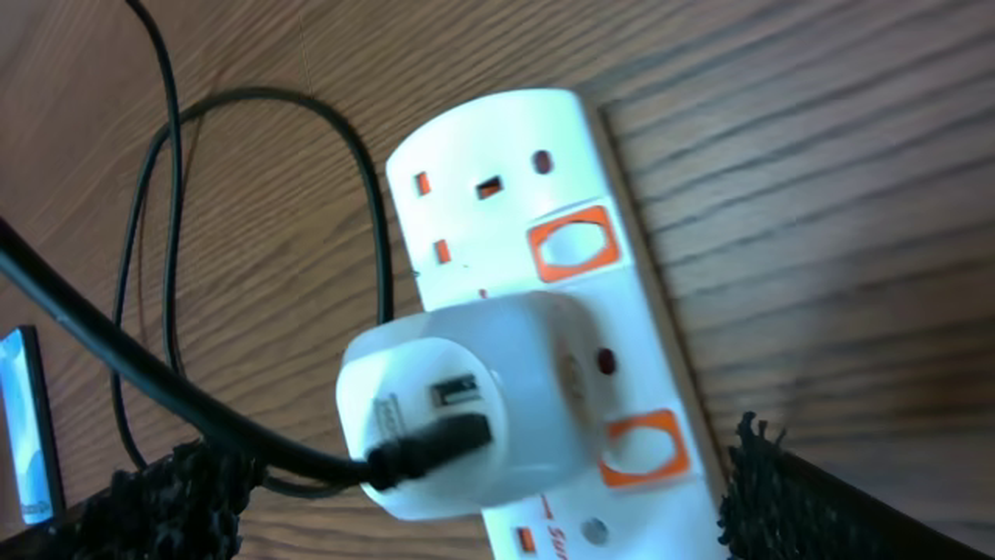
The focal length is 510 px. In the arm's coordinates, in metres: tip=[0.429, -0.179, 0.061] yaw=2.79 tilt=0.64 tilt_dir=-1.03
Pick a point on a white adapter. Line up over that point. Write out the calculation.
White adapter: pixel (465, 406)
Where the gripper would land: (516, 446)
Offset right in the image ≈ -0.012 m
Offset up in the image ≈ 0.006 m
Image right, in the arm's axes = (cos(yaw), sin(yaw)) = (cos(2.79), sin(2.79)) = (-0.939, 0.344)
Image up, in the arm's axes = (-sin(yaw), cos(yaw)) = (-0.344, -0.939)
Move = offset right × image right + offset up × image up = -0.012 × (-0.939, 0.344) + 0.006 × (-0.344, -0.939) = (0.009, -0.010) m
Target = tip + move = (0.429, -0.179) + (0.009, -0.010) = (0.438, -0.189) m
Length of the move = √(0.009² + (-0.010)²) = 0.013 m
Lined up before moving (within 0.02 m)? 0.013 < 0.02, so yes
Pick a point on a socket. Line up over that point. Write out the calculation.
Socket: pixel (529, 203)
Where the gripper would land: (516, 446)
Offset right in the image ≈ -0.013 m (measured parallel to the ground, though from here the point appears right of the landing spot)
Offset up in the image ≈ 0.054 m
Image right, in the arm's axes = (cos(yaw), sin(yaw)) = (cos(2.79), sin(2.79)) = (-0.939, 0.344)
Image up, in the arm's axes = (-sin(yaw), cos(yaw)) = (-0.344, -0.939)
Move = offset right × image right + offset up × image up = -0.013 × (-0.939, 0.344) + 0.054 × (-0.344, -0.939) = (-0.006, -0.055) m
Target = tip + move = (0.429, -0.179) + (-0.006, -0.055) = (0.423, -0.234) m
Length of the move = √((-0.006)² + (-0.055)²) = 0.055 m
Lined up before moving (within 0.02 m)? 0.055 ≥ 0.02, so no
